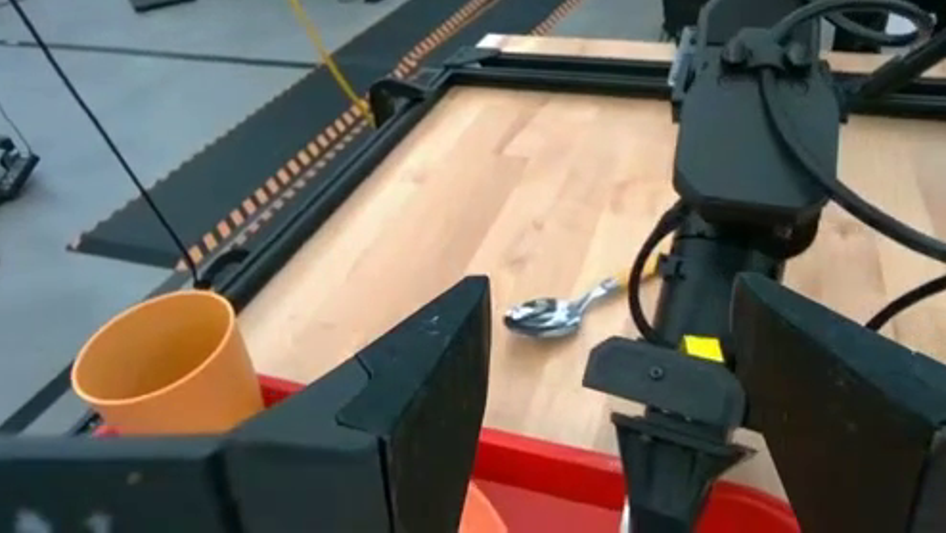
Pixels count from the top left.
Q1. Robot, how far forward along the tool axis is the cup at (179, 392) from your fingertips?
A1. ~16.0 centimeters

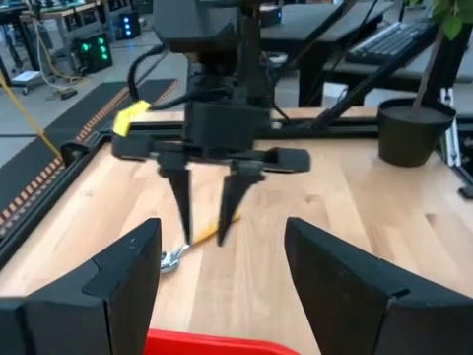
Q2. Robot, how far forward along the tool axis is the red tray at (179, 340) from your fingertips?
A2. ~17.1 centimeters

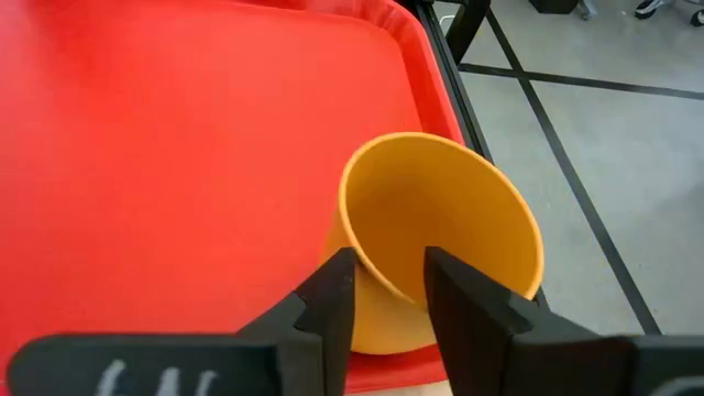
Q3. Robot, how far forward along the tool axis is the cup from your fingertips?
A3. ~5.3 centimeters

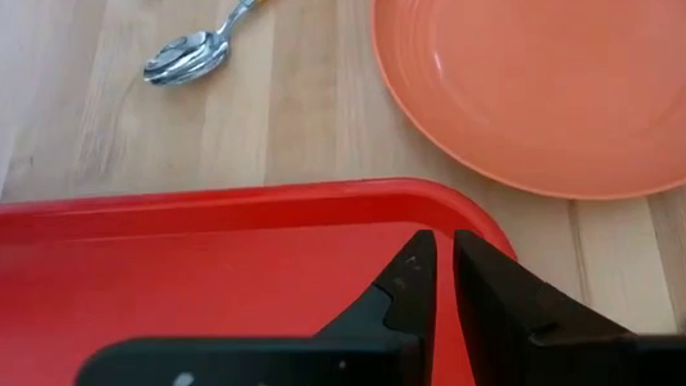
Q4. Robot, how far forward along the tool axis is the spoon at (190, 57) from your fingertips?
A4. ~20.1 centimeters

